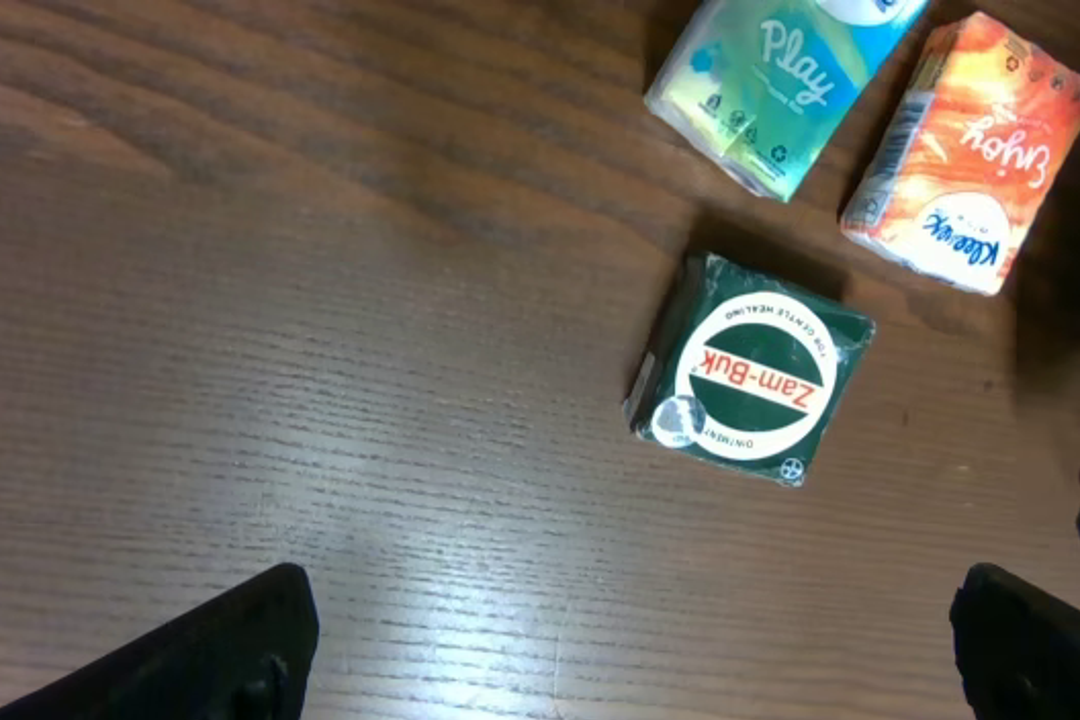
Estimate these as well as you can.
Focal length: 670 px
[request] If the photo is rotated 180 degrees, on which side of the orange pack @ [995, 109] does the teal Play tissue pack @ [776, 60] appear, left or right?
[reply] right
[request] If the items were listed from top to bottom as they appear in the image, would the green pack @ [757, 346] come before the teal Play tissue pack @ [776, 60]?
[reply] no
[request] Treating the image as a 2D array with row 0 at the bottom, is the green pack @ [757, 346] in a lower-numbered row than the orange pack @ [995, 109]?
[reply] yes
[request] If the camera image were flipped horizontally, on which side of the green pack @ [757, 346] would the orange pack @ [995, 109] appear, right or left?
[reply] left
